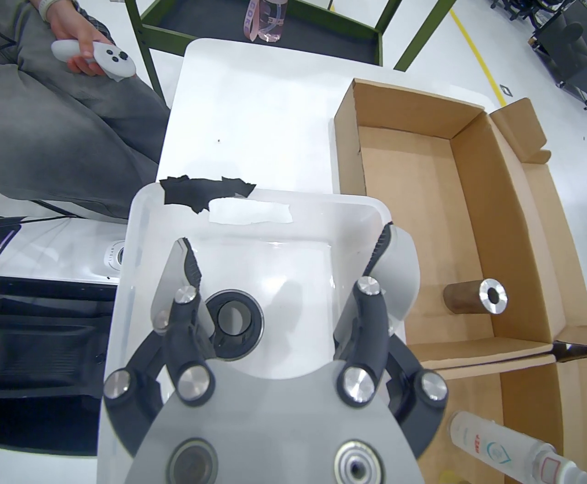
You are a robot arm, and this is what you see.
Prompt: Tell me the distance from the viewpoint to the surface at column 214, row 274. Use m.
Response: 0.239 m

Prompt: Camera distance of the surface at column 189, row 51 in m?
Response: 0.327 m

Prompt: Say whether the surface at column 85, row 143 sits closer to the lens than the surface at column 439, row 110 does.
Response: no

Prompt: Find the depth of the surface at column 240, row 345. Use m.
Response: 0.164 m

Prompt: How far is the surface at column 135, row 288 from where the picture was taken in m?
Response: 0.145 m

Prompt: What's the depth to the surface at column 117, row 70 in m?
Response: 0.350 m

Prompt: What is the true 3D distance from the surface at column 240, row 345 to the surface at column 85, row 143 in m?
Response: 0.444 m

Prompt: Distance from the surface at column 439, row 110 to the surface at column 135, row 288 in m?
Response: 0.418 m

